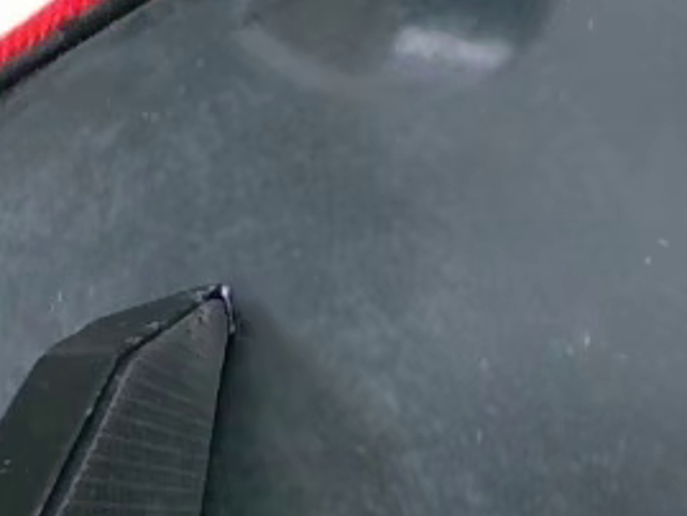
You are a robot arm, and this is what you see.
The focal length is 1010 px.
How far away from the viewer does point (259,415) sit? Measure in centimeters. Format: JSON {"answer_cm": 10.3}
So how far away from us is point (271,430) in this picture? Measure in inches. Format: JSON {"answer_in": 4.0}
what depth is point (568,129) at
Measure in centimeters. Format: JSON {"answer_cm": 11.3}
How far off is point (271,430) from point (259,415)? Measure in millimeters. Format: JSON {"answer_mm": 2}
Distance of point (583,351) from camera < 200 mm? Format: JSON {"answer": true}
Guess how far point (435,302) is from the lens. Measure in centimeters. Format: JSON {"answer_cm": 10.5}
